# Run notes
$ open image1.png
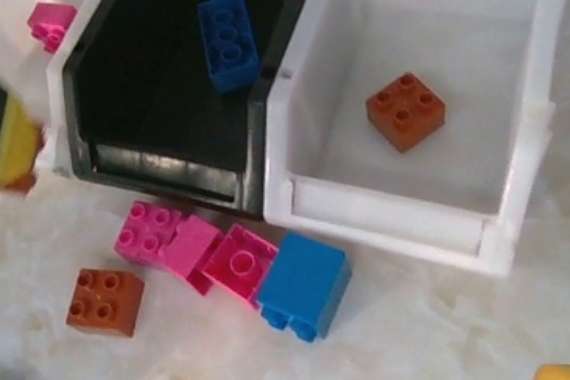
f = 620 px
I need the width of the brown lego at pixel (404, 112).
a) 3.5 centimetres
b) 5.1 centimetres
a
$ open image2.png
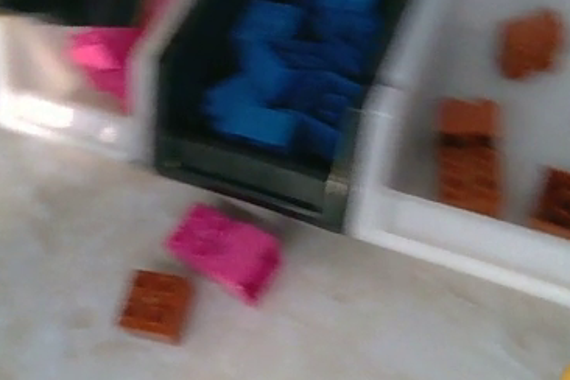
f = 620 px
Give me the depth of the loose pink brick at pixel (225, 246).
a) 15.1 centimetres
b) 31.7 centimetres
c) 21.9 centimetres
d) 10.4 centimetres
b
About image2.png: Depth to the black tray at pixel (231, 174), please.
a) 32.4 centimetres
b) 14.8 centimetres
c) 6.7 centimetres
a
